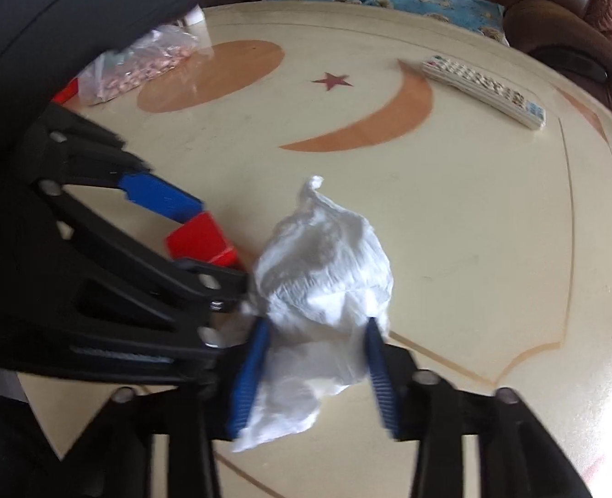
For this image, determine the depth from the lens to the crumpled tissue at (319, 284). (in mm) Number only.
104

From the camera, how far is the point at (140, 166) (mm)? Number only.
121

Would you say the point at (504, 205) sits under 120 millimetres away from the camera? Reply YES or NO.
NO.

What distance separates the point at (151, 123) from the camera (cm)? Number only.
24.6

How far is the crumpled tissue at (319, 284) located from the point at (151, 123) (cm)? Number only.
26.6

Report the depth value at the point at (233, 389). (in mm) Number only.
71

